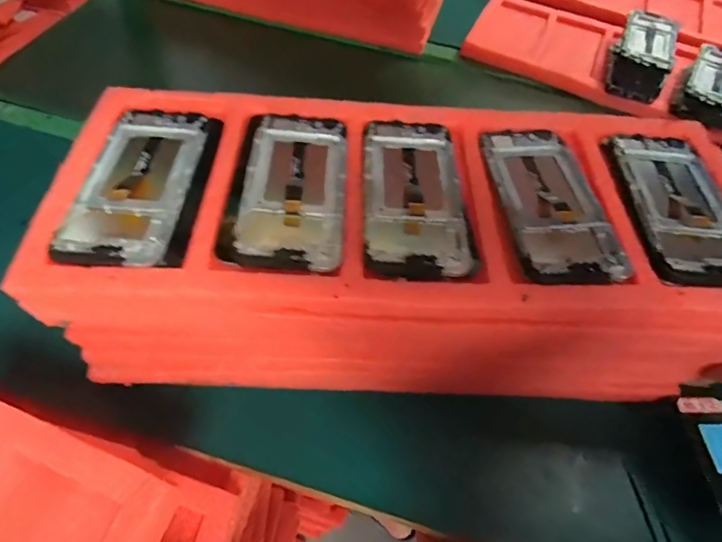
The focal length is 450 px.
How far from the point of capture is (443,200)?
34.7 centimetres

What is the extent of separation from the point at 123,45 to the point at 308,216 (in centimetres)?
78.2

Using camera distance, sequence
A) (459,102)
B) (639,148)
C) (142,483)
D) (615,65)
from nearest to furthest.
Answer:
(142,483) → (639,148) → (615,65) → (459,102)

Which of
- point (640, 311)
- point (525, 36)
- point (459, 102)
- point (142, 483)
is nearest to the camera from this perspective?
point (142, 483)

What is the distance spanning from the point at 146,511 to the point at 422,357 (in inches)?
8.62

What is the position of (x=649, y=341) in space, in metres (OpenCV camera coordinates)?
(0.212, 0.052, 0.333)

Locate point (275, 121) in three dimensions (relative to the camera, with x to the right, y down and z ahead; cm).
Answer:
(-7.3, -12.8, 38.3)

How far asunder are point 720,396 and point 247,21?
2.861 feet

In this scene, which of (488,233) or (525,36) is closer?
(488,233)

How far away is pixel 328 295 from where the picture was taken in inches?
11.46

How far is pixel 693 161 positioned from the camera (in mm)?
384

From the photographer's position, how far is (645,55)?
26.57 inches

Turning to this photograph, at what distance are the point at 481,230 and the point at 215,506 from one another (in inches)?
12.03

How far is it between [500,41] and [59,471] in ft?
3.411

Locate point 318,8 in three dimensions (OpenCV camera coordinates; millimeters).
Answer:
(-74, -449, 768)

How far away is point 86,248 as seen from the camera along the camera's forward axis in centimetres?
29.7

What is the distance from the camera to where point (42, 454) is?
27.3cm

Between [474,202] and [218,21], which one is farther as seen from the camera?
[218,21]

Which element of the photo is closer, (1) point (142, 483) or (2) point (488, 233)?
(1) point (142, 483)

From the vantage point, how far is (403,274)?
0.310m

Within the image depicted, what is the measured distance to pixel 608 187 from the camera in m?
0.362

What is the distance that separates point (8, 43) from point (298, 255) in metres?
1.814

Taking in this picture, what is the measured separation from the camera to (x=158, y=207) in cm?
32.0
